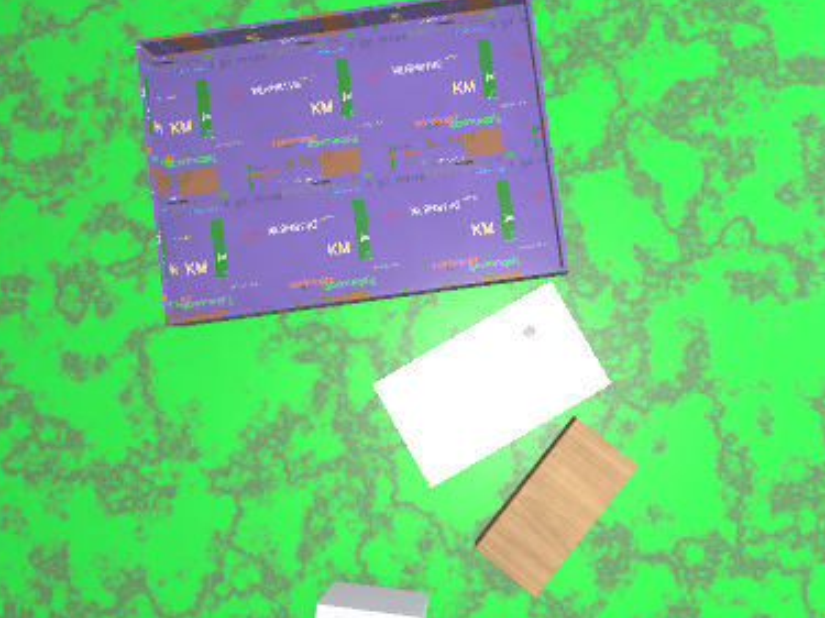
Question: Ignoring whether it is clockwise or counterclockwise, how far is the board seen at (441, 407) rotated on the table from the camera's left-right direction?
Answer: 30°

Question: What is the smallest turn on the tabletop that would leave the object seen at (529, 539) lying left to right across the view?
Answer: 51°

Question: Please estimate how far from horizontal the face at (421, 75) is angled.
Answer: 0°

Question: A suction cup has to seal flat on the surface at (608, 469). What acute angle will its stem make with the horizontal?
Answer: 90°

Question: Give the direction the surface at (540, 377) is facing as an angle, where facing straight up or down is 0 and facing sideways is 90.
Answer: 0°

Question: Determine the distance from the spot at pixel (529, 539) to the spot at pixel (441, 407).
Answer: 14 cm

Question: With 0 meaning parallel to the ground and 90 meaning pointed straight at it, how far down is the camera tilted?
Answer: 82°

